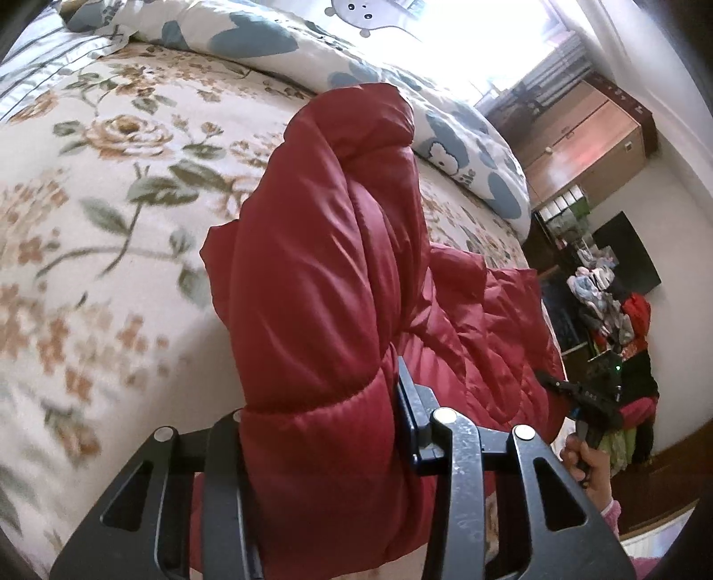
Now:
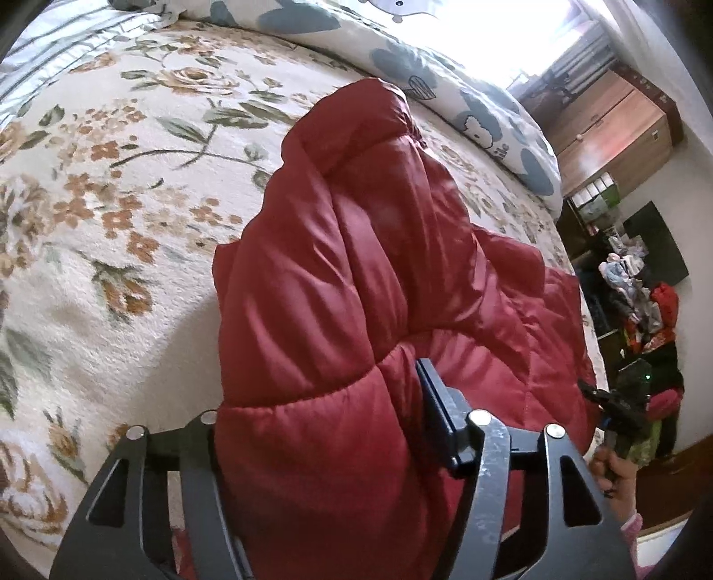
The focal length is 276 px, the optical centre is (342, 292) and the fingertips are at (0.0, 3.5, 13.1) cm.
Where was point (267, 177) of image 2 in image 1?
[193, 275]
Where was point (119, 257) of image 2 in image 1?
[61, 398]
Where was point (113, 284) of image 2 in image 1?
[64, 429]
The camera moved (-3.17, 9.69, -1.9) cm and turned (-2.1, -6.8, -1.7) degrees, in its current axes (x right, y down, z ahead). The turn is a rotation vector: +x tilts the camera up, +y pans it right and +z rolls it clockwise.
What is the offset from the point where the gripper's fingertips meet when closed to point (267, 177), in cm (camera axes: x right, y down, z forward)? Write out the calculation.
Same point in image 1: (193, 275)
Lens distortion: too large to triangulate
Depth: about 27.3 cm
Right of the camera: about -8.2 cm
Down from the camera: about -12.5 cm
From the fingertips = (right, down, depth) - fingertips = (-8.2, -12.5, 27.3) - (0.0, 3.5, 13.1) = (-8.2, -16.0, 14.2) cm
Between the fingers? no
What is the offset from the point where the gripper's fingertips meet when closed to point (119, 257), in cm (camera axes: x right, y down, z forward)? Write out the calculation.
Same point in image 1: (61, 398)
Lens distortion: too large to triangulate
Depth: about 15.7 cm
Right of the camera: about -17.0 cm
Down from the camera: about -2.7 cm
From the fingertips = (right, down, depth) - fingertips = (-17.0, -2.7, 15.7) - (0.0, 3.5, 13.1) = (-17.0, -6.2, 2.6) cm
Between the fingers? no
